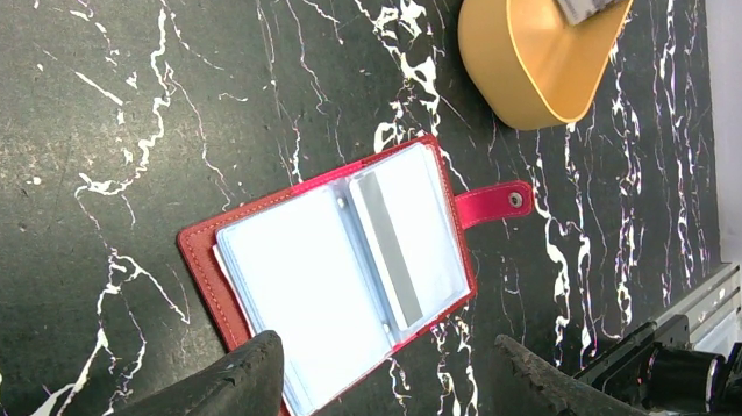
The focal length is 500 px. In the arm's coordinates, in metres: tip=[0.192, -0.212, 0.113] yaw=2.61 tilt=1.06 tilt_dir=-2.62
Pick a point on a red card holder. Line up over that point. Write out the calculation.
Red card holder: at (501, 200)
Going straight down, the gripper lands at: (247, 318)
Offset right in the image ≈ 0.150 m
Offset up in the image ≈ 0.064 m
Image right, in the arm's axes = (cos(yaw), sin(yaw)) = (cos(2.61), sin(2.61)) = (-0.862, 0.507)
Image up, in the arm's axes = (-sin(yaw), cos(yaw)) = (-0.507, -0.862)
Move = offset right * image right + offset up * image up = 0.150 * (-0.862, 0.507) + 0.064 * (-0.507, -0.862) = (-0.162, 0.021) m
Goal = tip + move = (0.192, -0.212) + (-0.162, 0.021) = (0.030, -0.191) m
Length of the move = sqrt((-0.162)^2 + 0.021^2) = 0.163 m
Lined up before moving (within 0.02 m)? 0.163 >= 0.02, so no
